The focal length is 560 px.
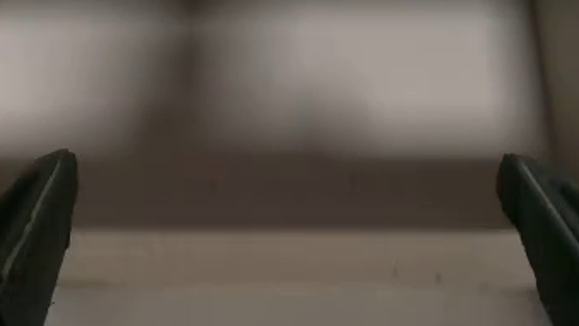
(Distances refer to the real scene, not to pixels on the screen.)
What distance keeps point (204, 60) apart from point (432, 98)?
0.131m

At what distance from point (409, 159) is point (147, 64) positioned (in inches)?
6.24

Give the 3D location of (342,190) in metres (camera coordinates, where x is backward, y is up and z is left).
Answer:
(-0.306, -0.015, -0.028)

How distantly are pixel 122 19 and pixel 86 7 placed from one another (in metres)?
0.024

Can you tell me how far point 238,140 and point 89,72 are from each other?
98mm

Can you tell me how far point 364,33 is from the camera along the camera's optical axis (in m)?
0.327

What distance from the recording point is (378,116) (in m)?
0.315

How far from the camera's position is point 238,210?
0.303 meters

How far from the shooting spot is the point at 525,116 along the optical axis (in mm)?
316

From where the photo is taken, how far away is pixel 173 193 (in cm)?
30.6

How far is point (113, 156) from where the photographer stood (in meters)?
0.312

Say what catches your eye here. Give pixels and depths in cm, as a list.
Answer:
- bare drawer (253, 116): 31.6 cm

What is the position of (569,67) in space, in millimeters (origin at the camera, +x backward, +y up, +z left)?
(-296, 48, -141)

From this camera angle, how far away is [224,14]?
331 mm

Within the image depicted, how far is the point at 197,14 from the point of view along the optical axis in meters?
0.331
